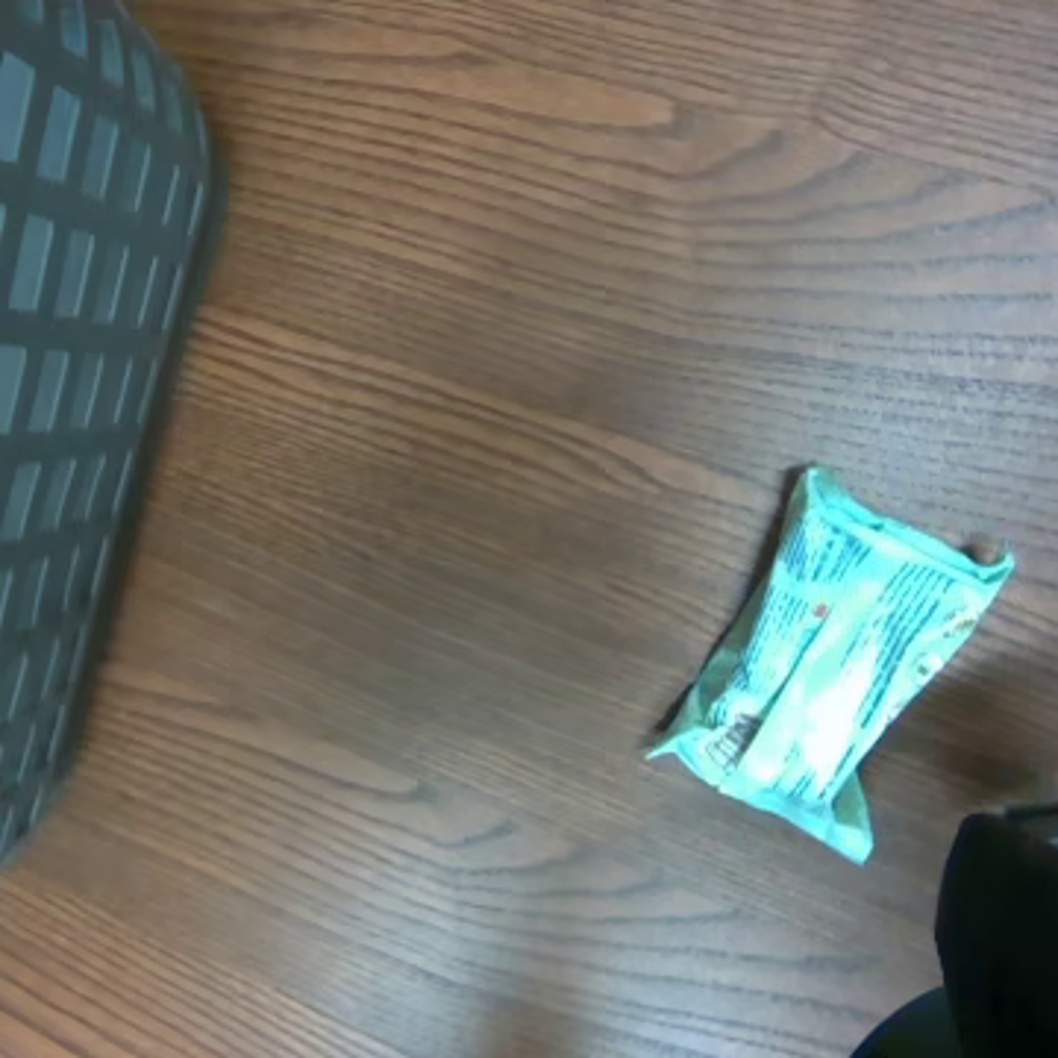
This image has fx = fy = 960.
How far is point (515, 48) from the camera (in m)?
0.364
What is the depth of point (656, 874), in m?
0.383
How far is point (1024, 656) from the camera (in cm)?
34.2
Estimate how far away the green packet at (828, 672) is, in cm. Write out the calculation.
Physical size ~ 11.6 cm
Edge pixels: (758, 807), (905, 526)
Apparent size = sqrt((905 - 758)**2 + (807 - 526)**2) = 317 px
Distance = focal length * physical size / apparent size = 960 * 11.6 / 317 = 35.1 cm
